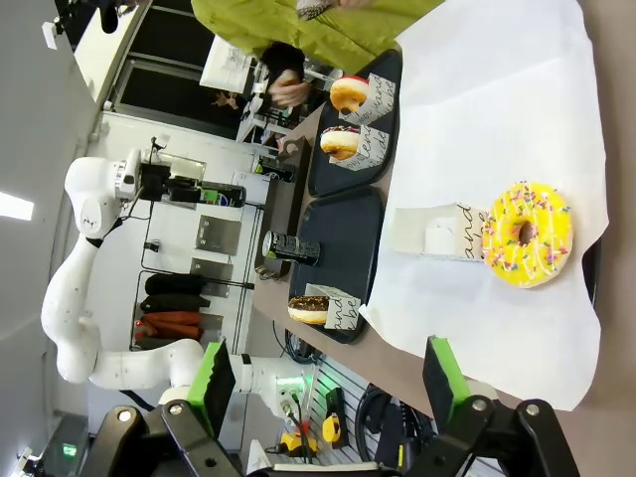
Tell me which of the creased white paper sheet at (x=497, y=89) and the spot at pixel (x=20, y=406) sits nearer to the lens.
creased white paper sheet at (x=497, y=89)
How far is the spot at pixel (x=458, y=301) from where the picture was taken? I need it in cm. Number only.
35.7
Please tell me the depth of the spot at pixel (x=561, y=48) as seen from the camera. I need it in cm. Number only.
25.3
